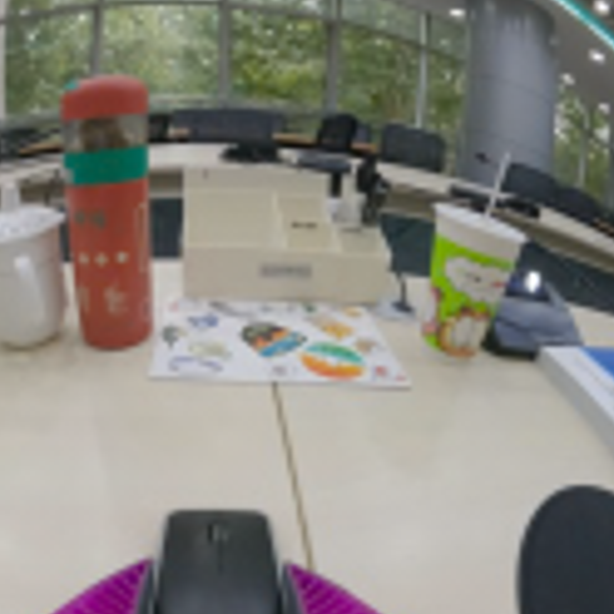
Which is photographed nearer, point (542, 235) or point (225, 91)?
point (542, 235)

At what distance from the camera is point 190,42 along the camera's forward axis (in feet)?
13.755

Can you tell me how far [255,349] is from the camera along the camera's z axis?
367 mm

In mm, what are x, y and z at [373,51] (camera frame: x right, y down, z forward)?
(1030, -3350, 4810)

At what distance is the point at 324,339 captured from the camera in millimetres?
400

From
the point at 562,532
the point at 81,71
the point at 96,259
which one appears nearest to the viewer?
the point at 562,532

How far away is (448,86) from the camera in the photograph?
16.937ft

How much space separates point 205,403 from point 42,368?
0.143 m

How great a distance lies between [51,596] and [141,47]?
5.299 metres

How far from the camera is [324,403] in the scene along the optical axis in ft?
1.034

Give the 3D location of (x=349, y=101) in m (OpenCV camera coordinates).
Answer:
(0.646, -2.648, 5.071)

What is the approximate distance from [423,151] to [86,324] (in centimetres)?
310.4

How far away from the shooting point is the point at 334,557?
0.646 ft

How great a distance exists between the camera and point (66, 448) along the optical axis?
231 millimetres

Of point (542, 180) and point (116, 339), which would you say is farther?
point (542, 180)

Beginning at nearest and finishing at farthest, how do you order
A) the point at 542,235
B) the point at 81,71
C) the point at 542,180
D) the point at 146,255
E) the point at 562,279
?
the point at 146,255, the point at 542,235, the point at 562,279, the point at 542,180, the point at 81,71

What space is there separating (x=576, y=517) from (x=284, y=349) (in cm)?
27.9

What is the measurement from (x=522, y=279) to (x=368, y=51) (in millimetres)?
5432

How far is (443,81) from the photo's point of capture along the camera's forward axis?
5120mm

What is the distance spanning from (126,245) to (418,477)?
0.873ft

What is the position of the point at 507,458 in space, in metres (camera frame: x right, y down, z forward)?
(0.159, 0.103, 0.292)

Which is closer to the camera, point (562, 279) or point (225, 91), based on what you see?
point (562, 279)

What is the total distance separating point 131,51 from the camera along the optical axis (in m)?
4.034
